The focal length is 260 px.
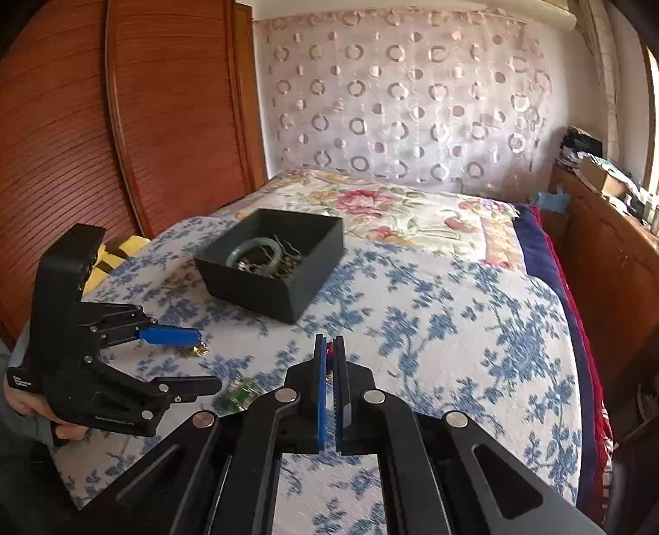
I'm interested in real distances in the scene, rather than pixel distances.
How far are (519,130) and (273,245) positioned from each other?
2.05m

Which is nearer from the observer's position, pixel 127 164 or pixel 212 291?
pixel 212 291

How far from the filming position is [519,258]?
2.591 ft

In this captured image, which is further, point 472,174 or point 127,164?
point 472,174

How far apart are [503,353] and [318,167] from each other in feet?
7.40

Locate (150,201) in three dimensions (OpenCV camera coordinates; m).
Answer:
(-0.710, -0.273, 0.852)

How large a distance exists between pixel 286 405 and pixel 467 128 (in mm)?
2118

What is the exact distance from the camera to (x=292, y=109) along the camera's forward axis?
197.0cm

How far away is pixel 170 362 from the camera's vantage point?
219mm

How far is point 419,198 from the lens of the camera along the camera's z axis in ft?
3.99

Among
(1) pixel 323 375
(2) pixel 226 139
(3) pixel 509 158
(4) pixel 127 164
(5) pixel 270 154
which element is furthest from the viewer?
(5) pixel 270 154

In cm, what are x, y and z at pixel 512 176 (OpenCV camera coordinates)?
(140.1, -71.7, 157.4)

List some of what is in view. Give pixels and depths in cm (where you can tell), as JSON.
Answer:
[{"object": "floral quilt", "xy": [416, 217], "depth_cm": 106.6}, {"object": "wooden wardrobe", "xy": [117, 119]}]

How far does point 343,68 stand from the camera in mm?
1627

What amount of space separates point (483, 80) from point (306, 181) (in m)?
1.51

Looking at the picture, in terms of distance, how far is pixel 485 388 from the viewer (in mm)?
176

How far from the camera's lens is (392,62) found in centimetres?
147.9

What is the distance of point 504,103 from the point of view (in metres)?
1.30
